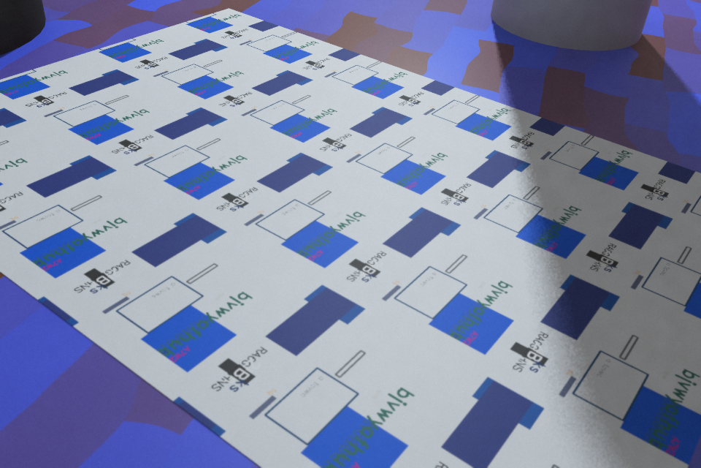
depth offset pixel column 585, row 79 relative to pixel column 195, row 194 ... 106 millimetres.
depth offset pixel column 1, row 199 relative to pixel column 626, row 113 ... -86 millimetres.
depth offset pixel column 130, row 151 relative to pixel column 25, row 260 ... 55 millimetres.
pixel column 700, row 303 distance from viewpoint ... 210 millimetres.
